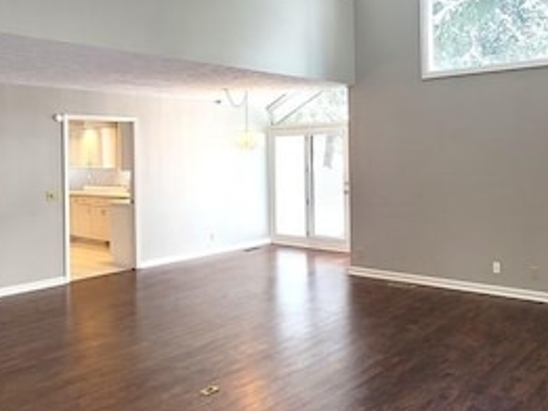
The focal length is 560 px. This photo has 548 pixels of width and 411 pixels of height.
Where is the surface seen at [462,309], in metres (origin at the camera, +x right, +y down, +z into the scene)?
(1.90, 1.01, 5.48)

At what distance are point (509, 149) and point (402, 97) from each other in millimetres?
1471

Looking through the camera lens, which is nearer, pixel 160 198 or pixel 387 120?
pixel 387 120

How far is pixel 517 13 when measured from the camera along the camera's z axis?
5.47m

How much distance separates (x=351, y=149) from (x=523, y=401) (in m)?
4.16

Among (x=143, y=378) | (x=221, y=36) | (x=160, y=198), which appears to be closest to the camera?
(x=143, y=378)

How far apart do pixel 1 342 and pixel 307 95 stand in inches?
216

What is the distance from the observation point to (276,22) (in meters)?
5.82

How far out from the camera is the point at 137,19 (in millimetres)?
4597

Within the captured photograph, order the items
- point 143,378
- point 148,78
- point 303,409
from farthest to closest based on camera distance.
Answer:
point 148,78, point 143,378, point 303,409

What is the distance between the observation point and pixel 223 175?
9121 mm

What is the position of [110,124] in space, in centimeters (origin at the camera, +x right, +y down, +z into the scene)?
(-243, -128, 882)

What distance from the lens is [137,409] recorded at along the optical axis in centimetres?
369

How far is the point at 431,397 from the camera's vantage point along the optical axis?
3577mm

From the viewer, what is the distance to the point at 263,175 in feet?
31.9

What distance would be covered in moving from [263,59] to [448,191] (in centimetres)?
254

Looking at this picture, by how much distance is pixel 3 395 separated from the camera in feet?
13.3

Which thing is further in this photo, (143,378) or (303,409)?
(143,378)

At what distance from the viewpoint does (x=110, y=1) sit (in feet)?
14.5

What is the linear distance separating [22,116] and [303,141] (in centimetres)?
417

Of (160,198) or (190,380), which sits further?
(160,198)

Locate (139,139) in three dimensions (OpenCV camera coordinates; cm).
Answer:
(-181, -97, 803)

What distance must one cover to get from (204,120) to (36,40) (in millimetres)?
4628
